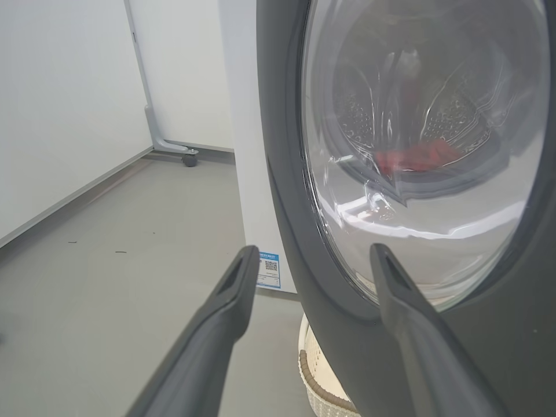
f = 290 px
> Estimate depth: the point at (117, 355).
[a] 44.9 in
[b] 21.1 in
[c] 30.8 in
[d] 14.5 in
b
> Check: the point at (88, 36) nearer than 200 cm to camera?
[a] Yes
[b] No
a
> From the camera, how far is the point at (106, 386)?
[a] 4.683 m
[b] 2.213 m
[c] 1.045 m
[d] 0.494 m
d
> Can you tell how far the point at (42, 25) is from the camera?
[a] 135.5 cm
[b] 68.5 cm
b
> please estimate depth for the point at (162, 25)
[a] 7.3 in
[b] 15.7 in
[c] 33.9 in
c
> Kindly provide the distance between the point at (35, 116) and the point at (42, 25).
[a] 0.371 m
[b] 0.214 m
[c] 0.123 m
b
